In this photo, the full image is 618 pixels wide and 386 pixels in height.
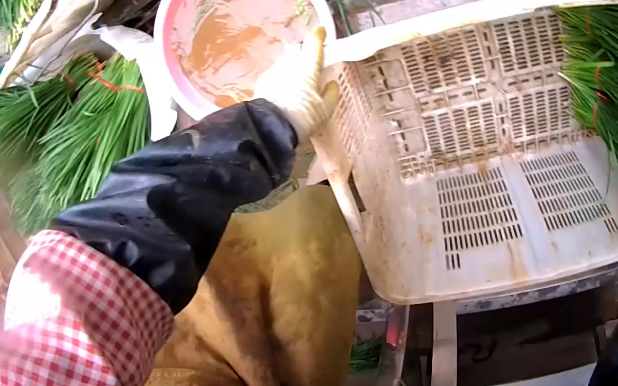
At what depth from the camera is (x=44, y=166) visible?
688 millimetres

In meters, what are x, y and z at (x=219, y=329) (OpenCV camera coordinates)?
(-0.113, 0.180, 0.386)

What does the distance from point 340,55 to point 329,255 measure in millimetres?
255

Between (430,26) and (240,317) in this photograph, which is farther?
(240,317)

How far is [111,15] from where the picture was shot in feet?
2.37

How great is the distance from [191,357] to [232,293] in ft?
0.36

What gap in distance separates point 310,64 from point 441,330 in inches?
22.27

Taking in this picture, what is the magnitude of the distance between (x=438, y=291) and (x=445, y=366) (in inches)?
6.00

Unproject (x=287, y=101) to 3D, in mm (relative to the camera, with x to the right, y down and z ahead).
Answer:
(-21, -96, 330)

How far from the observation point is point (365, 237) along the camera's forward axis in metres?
0.51

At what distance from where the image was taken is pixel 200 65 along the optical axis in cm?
66.1

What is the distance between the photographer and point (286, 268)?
0.44m

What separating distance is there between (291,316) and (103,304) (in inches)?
10.75

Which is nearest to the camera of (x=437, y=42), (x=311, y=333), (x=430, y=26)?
(x=430, y=26)

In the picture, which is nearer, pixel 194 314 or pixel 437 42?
pixel 194 314

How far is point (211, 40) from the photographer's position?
61.9cm

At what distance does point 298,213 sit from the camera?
0.49 meters

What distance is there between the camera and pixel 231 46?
0.62 m

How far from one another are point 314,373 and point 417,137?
1.927 ft

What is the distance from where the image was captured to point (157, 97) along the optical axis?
0.66 m

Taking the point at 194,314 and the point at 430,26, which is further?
the point at 194,314

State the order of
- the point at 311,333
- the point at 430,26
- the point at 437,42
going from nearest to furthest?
the point at 430,26 → the point at 311,333 → the point at 437,42

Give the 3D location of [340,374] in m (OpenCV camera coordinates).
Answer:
(0.051, 0.245, 0.392)
